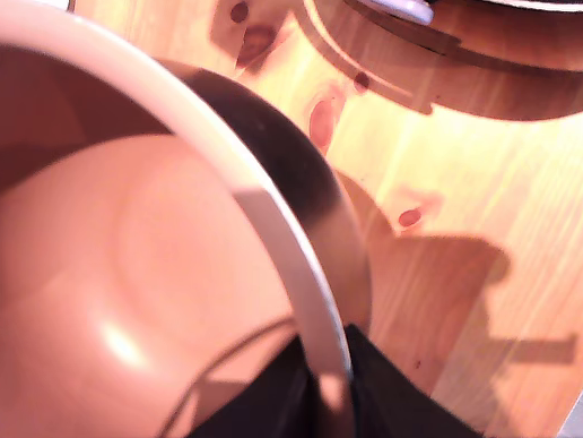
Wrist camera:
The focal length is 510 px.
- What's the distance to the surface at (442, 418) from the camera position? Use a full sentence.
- From where the picture was taken, the surface at (442, 418) is about 8.4 cm away.
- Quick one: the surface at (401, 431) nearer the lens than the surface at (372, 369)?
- Yes
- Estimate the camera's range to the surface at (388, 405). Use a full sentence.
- From the viewpoint of this photo, the surface at (388, 405) is 8.8 cm away.
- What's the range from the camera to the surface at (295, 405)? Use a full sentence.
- The z-distance from the camera to the surface at (295, 405) is 9.4 cm.
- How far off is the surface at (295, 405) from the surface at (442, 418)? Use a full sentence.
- The distance separating the surface at (442, 418) and the surface at (295, 405) is roughly 2.6 cm.
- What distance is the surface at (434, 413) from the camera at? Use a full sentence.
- The photo places the surface at (434, 413) at a depth of 8.6 cm.
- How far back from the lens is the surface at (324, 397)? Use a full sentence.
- The surface at (324, 397) lies at roughly 10.5 cm from the camera.
